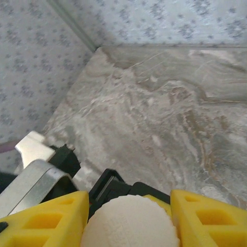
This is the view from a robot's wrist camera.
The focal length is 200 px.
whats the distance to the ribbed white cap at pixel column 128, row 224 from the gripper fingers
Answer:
0.7 in.
